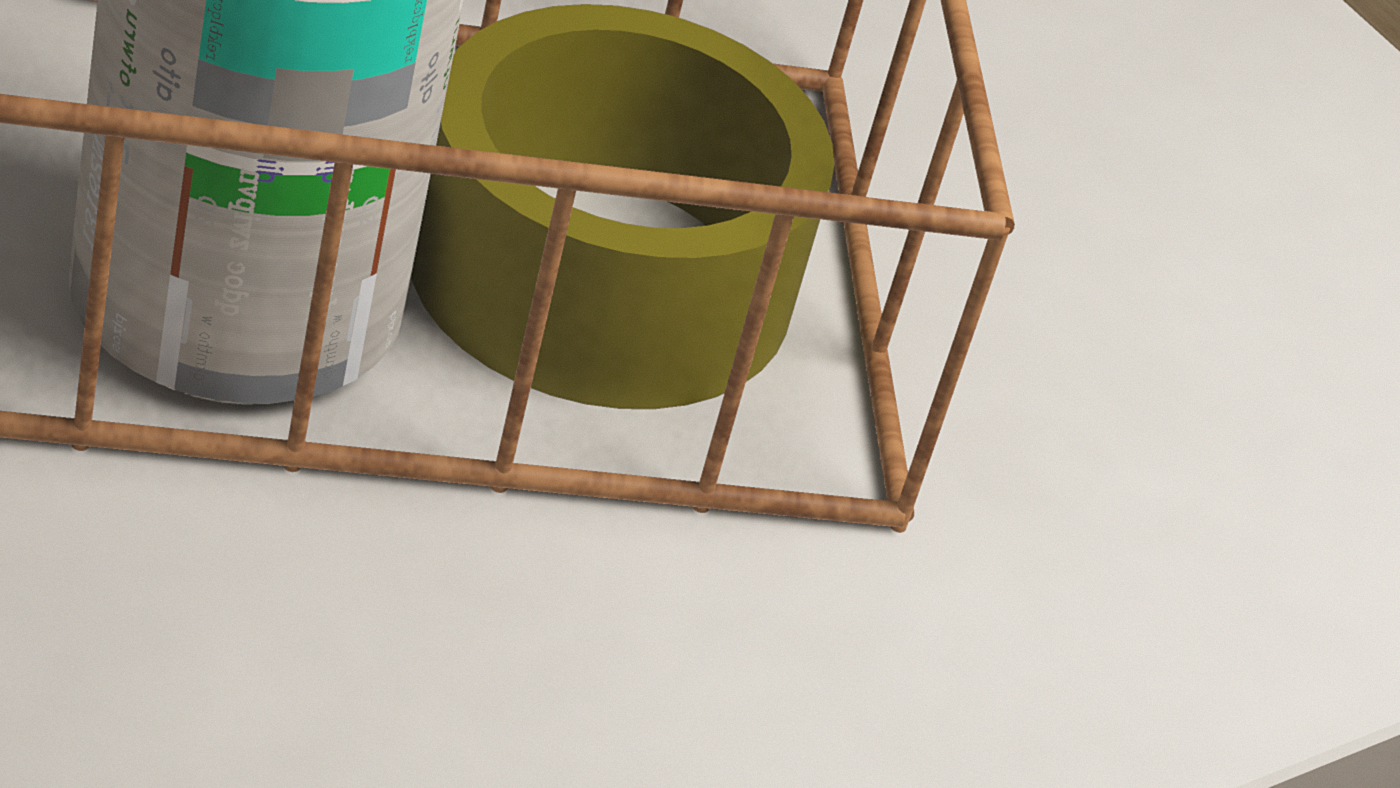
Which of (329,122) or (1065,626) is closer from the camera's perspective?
(329,122)

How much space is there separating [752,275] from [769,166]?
0.051 metres

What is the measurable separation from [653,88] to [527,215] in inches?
3.38

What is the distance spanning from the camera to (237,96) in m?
0.699

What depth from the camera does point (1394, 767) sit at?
2.553 ft

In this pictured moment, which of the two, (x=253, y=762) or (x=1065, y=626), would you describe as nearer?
(x=253, y=762)

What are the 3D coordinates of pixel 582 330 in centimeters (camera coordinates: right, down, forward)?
(-2.8, -1.5, 77.5)

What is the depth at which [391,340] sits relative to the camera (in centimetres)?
78.0

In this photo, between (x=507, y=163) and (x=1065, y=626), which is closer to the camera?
(x=507, y=163)

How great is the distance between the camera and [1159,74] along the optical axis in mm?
944

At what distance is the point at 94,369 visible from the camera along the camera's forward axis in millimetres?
728

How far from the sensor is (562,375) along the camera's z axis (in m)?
0.785

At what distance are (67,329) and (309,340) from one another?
7.7cm

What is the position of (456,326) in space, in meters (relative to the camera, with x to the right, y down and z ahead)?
(-0.058, -0.016, 0.794)

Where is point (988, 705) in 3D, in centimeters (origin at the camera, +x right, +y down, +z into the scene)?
(6.5, 7.0, 74.3)

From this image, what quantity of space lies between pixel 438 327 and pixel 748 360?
0.096 meters

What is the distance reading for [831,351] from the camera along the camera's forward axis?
0.823m

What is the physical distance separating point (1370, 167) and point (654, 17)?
22.6cm

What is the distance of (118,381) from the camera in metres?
0.763

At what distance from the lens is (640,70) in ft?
2.727

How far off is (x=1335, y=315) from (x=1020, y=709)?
0.188 m
